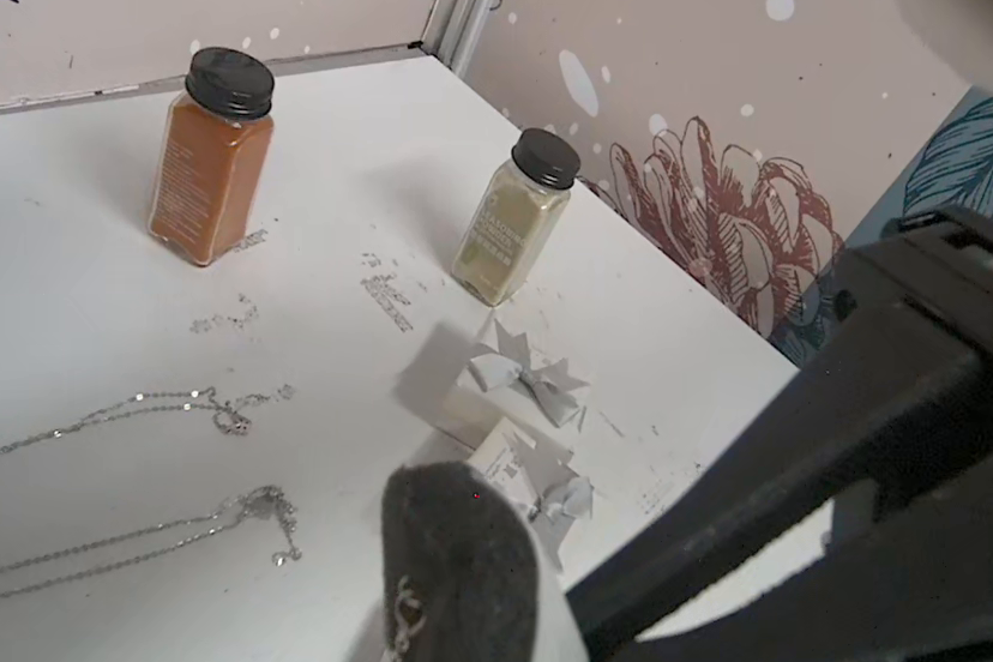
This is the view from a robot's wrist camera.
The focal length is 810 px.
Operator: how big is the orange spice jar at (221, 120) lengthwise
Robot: 4.3 inches end to end.
